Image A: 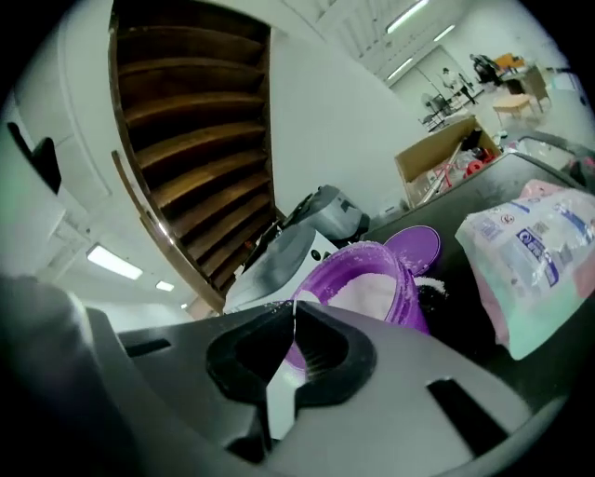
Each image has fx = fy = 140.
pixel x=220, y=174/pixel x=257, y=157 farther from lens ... pixel x=257, y=157
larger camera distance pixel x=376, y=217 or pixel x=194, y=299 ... pixel x=194, y=299
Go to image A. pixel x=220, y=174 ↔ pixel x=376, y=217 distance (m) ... 1.52
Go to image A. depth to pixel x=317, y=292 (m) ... 0.22
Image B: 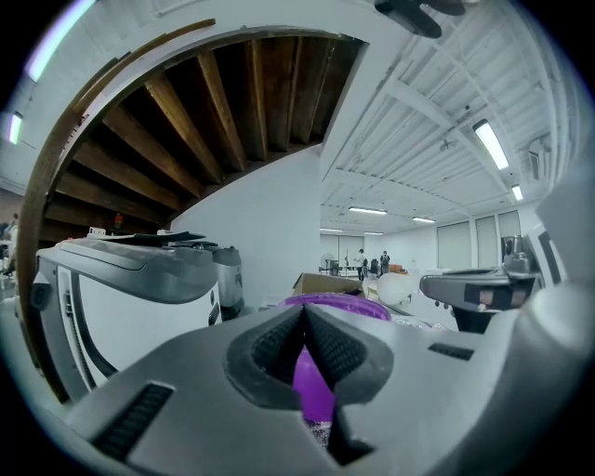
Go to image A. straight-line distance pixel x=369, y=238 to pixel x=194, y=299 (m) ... 5.84
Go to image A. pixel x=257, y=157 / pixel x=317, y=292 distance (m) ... 1.45
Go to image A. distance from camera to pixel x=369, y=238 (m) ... 0.48
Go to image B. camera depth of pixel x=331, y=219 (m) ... 4.24
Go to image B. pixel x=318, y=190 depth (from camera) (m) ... 1.61
